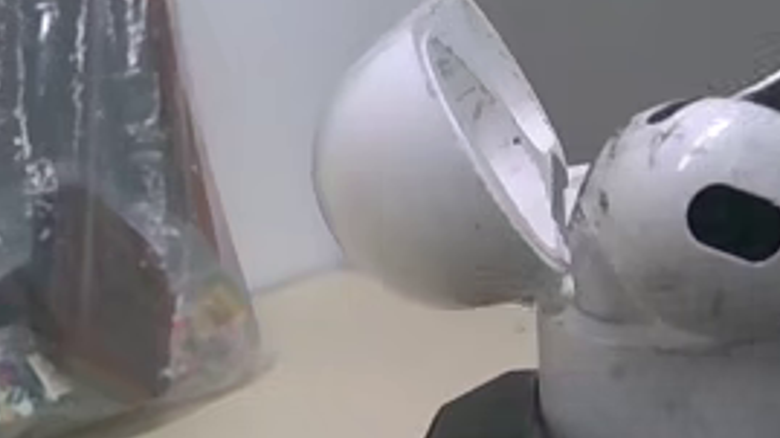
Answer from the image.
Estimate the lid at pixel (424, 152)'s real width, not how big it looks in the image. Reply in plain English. My estimate is 1.8 cm.
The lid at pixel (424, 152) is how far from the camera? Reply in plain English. The camera is 7.6 cm from the lid at pixel (424, 152).
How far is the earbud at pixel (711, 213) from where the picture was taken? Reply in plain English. That's 7.1 cm.
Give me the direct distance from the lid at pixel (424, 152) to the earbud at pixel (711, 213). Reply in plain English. Looks like 2.0 cm.
